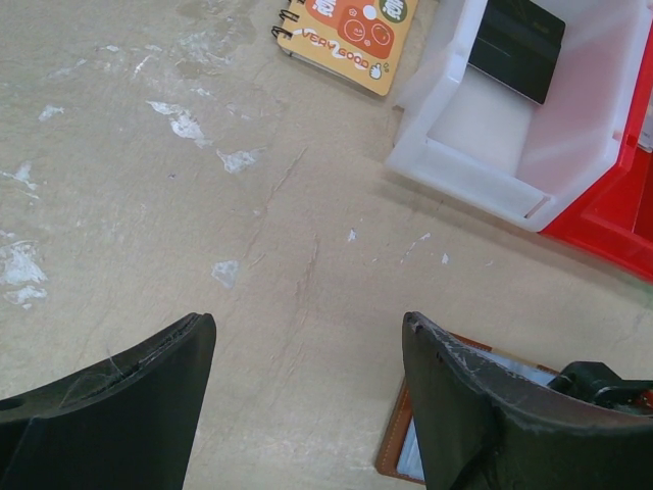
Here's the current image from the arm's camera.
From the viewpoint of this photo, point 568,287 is 13 in away.
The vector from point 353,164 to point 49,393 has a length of 9 in.
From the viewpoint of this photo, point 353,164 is 12 in away.
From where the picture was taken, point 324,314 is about 11 in away.
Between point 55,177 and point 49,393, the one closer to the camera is point 49,393.
